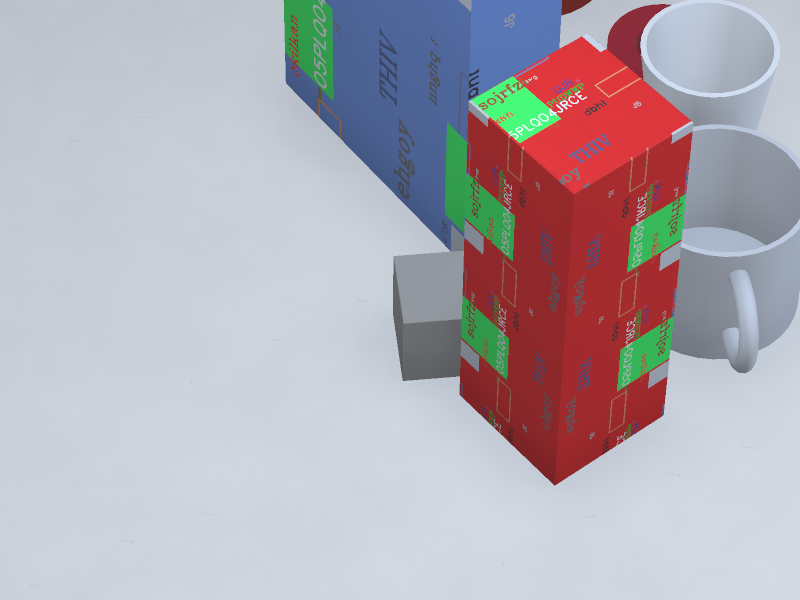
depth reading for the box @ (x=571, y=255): 1.58 m.
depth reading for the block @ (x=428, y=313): 1.72 m.
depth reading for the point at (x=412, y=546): 1.68 m.
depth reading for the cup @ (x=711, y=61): 1.84 m.
